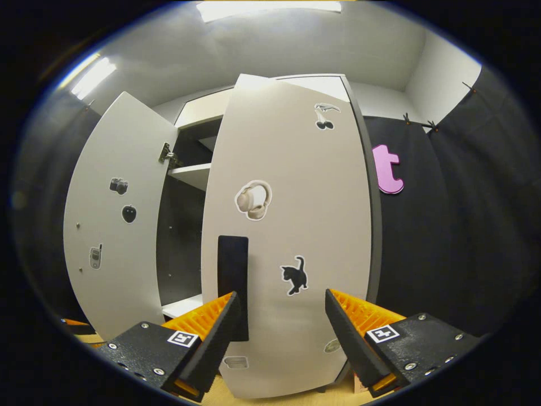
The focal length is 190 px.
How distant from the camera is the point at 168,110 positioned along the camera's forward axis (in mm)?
1931

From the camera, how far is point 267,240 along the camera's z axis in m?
0.249

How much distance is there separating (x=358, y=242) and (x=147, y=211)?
1.576ft

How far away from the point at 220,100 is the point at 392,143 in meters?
0.817

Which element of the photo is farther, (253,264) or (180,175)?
(180,175)

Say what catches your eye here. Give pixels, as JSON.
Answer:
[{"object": "black handle", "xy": [232, 270]}]

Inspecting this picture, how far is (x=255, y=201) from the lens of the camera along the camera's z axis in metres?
0.258

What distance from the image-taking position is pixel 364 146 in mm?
294

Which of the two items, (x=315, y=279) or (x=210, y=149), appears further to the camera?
(x=210, y=149)

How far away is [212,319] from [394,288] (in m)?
0.760

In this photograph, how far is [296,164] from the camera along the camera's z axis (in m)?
0.275

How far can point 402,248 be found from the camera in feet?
1.888

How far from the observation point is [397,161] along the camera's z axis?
2.249 ft

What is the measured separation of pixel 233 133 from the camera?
0.902 feet

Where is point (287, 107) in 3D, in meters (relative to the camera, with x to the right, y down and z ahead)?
(0.031, -0.208, 0.299)

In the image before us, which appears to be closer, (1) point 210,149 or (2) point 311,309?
(2) point 311,309

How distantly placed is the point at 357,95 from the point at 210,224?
1941mm

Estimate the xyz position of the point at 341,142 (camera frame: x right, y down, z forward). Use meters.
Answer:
(0.127, -0.125, 0.293)
